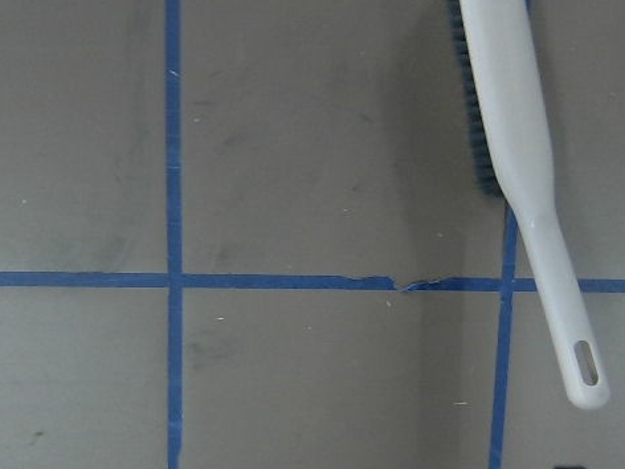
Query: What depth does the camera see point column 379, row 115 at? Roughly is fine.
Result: Looks like 425 millimeters.
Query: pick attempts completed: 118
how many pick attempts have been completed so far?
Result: 118 pick attempts have been completed.
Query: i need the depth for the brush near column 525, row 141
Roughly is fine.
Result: Somewhere near 380 millimeters.
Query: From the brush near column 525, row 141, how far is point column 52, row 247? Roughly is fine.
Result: 315 millimeters
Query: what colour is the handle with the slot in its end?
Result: the handle is white.
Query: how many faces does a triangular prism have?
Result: a triangular prism has five faces.
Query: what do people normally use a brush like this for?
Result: scrubbing or sweeping away dirt
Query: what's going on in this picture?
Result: a long-handled brush with dark bristles is seen from above over a scuffed grey surface marked with a grid of blue lines.
